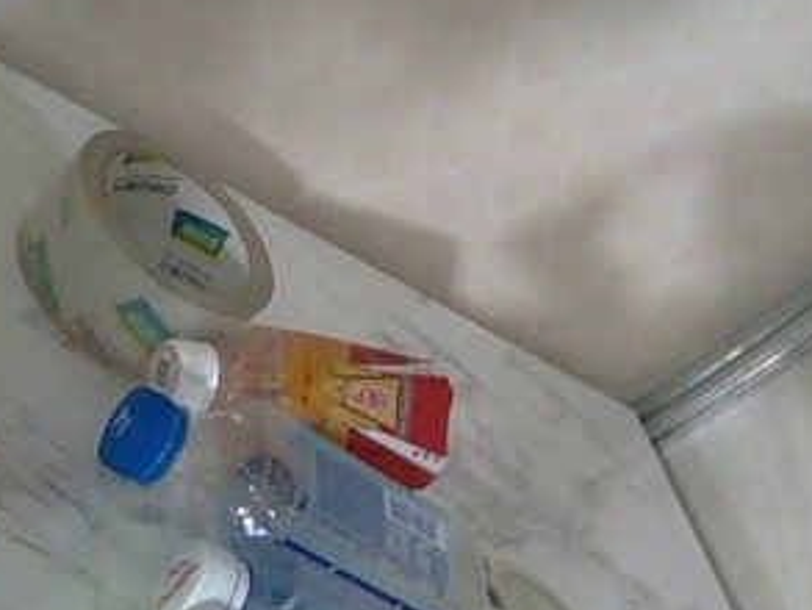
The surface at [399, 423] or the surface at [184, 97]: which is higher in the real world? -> the surface at [399, 423]
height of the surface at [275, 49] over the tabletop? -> 79 millimetres
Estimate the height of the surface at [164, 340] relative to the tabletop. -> 25 millimetres
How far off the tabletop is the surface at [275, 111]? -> 49 millimetres
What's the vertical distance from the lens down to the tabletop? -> 269 millimetres
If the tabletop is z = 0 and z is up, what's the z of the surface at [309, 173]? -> 26 millimetres
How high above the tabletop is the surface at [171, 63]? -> 42 millimetres
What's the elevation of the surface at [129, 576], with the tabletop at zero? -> 0 millimetres
